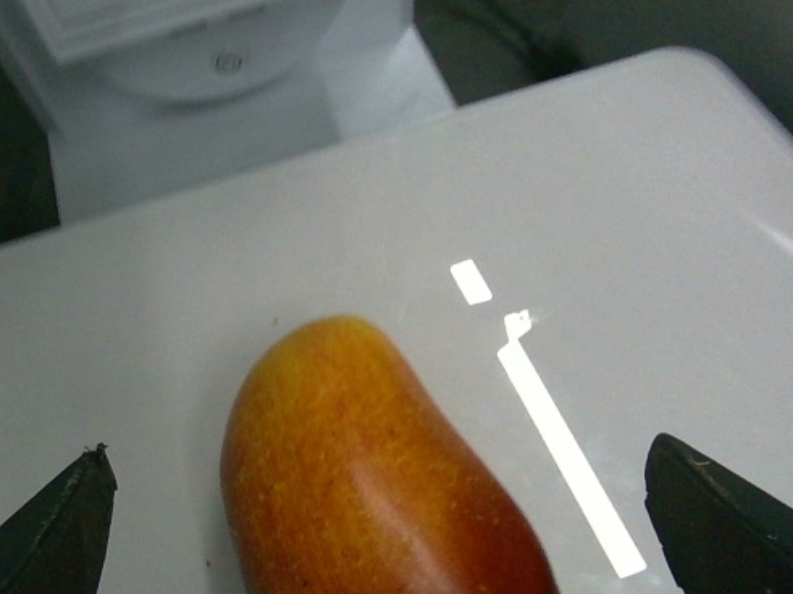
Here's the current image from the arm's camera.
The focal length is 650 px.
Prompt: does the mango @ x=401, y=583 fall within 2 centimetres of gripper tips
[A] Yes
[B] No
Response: B

